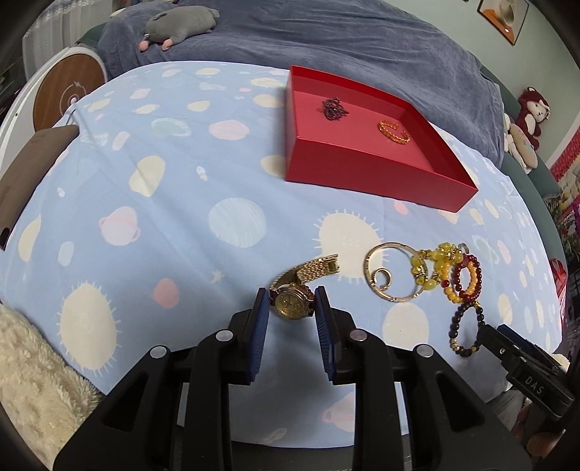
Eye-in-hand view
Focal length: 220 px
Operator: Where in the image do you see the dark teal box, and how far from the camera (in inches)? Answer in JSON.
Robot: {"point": null, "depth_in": null}
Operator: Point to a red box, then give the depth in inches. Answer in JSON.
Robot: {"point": [377, 181], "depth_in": 8.0}
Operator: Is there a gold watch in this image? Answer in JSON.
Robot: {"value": true}
